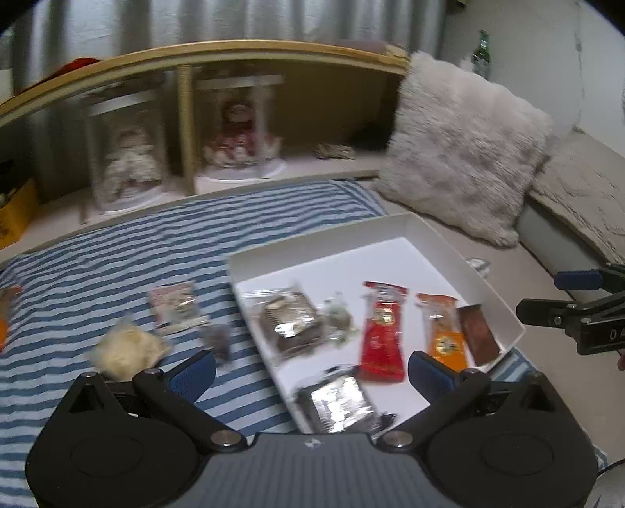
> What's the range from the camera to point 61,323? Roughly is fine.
That's 0.27 meters.
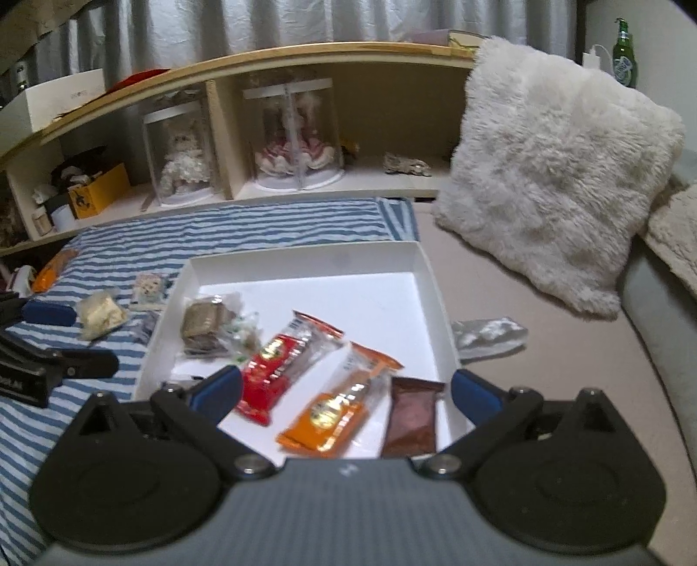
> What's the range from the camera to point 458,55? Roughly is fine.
That's 0.42 meters.
